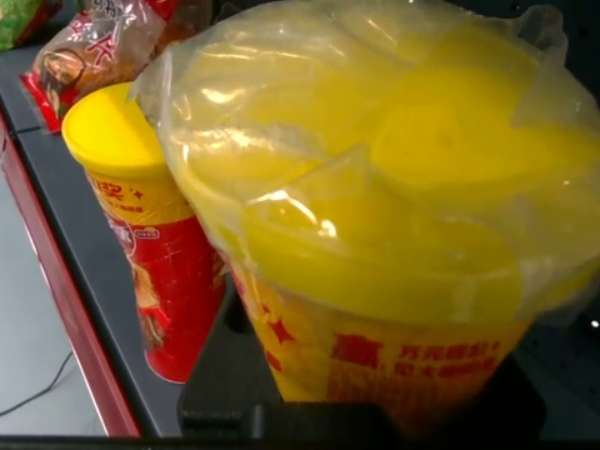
**Question:** From the camera, how far is the surface at <591, 63>? Round it.
**Answer:** 27 cm

**Question:** From the camera, how far is the surface at <171, 331>? Round it.
**Answer:** 26 cm

**Question:** Let me know the depth of the surface at <41, 373>. Round it.
**Answer:** 117 cm

**Question:** Going by depth from the camera, is the surface at <53, 125> the nearer one relative to the surface at <175, 315>?
**Answer:** no

**Question:** Camera-to-surface at <48, 399> range? Round it.
**Answer:** 113 cm

